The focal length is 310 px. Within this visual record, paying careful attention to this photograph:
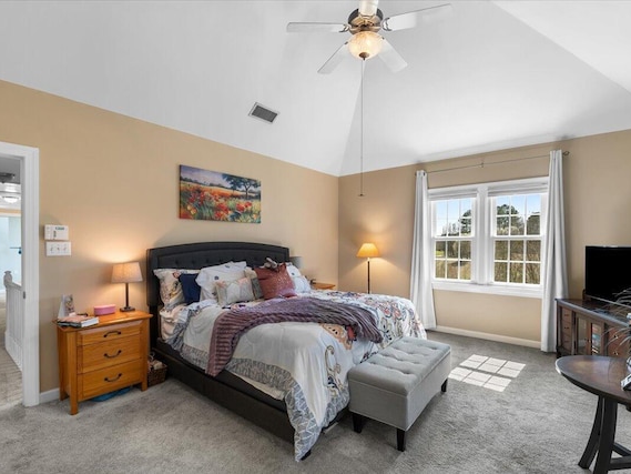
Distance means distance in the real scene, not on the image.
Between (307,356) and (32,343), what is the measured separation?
246cm

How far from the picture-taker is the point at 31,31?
2386mm

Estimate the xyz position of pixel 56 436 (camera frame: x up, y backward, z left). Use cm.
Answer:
(-144, -220, 187)

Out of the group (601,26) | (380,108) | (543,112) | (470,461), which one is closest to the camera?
(470,461)

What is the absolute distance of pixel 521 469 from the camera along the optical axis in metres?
1.97

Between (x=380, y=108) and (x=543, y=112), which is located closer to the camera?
(x=543, y=112)

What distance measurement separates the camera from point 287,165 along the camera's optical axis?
507 cm

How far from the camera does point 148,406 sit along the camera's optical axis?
8.61ft

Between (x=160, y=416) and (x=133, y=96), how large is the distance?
300 centimetres

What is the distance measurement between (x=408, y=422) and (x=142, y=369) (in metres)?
2.36

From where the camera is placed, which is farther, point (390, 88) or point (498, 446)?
point (390, 88)

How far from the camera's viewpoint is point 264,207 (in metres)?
4.71

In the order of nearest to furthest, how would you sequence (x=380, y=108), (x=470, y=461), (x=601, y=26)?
(x=470, y=461) < (x=601, y=26) < (x=380, y=108)

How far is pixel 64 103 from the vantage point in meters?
2.79

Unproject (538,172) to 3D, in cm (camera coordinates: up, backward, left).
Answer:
(85, -421, -294)

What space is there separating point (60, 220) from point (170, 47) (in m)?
1.92

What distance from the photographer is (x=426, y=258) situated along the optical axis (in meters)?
5.02

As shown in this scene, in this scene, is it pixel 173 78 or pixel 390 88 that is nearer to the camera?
pixel 173 78

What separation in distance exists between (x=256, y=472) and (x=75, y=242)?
2542mm

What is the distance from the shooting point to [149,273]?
131 inches

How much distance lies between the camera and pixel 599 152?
3.84m

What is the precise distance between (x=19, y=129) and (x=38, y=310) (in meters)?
1.55

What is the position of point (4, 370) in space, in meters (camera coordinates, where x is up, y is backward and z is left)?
(-1.43, -3.26, 3.33)
